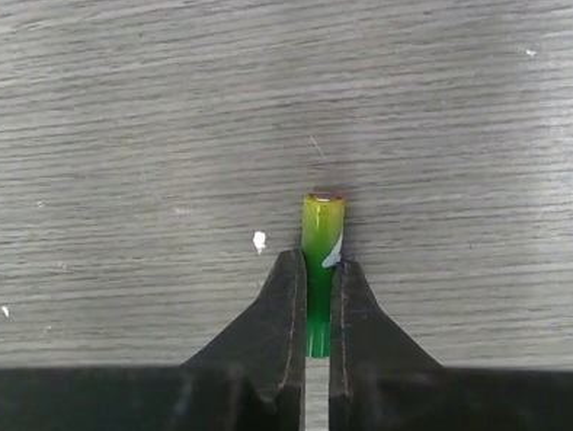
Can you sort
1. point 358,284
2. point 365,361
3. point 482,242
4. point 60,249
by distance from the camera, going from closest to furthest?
1. point 365,361
2. point 358,284
3. point 482,242
4. point 60,249

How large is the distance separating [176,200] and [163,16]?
0.152 ft

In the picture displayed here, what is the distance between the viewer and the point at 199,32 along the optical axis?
140mm

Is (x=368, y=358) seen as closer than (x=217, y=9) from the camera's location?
Yes

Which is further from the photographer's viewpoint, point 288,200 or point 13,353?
point 13,353

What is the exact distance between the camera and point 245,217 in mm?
151

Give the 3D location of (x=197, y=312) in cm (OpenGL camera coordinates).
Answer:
(-2.5, -2.7, -16.2)

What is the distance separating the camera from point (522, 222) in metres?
0.14

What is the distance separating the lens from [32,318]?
17.1 centimetres

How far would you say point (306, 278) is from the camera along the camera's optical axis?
13.6 centimetres

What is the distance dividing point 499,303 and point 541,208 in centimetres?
2.7

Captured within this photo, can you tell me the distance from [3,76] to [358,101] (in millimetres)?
92

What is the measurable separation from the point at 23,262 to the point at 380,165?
0.341 feet

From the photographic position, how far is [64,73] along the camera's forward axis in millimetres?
149

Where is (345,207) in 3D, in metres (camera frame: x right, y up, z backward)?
(0.015, 0.002, -0.145)

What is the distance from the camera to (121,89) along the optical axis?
0.484ft

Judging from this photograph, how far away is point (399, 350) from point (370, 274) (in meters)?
0.06

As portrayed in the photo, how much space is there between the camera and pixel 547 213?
0.14 metres

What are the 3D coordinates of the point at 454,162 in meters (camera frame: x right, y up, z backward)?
(0.041, 0.013, -0.137)

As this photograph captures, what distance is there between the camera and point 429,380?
37 millimetres

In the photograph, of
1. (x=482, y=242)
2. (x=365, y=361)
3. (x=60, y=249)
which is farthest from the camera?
(x=60, y=249)

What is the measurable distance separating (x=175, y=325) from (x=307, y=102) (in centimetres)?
7.3

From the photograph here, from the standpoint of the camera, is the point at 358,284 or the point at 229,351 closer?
the point at 229,351
